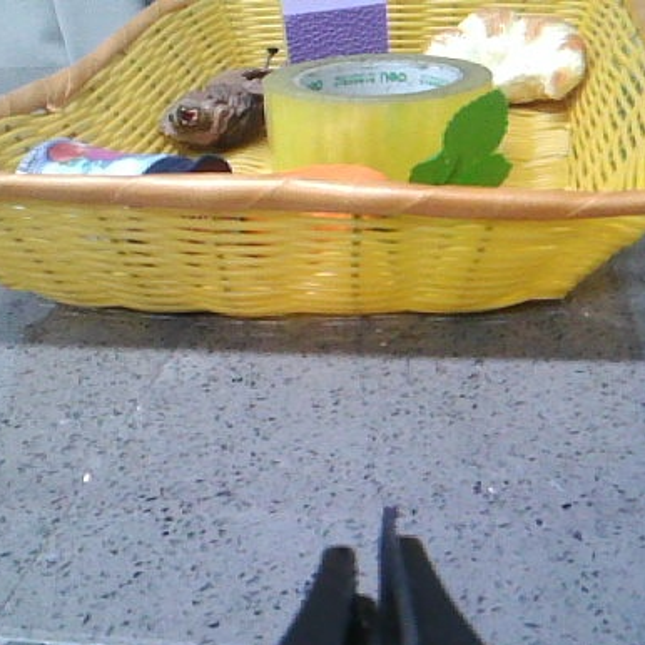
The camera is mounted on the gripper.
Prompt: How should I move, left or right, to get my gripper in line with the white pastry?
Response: Right

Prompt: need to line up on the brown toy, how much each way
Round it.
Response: Left: 0.08m, then up: 0.05m

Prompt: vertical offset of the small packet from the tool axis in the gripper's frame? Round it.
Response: Up: 0.04m

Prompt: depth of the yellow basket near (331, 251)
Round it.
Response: Approx. 0.27m

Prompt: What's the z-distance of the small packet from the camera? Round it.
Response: Approx. 0.31m

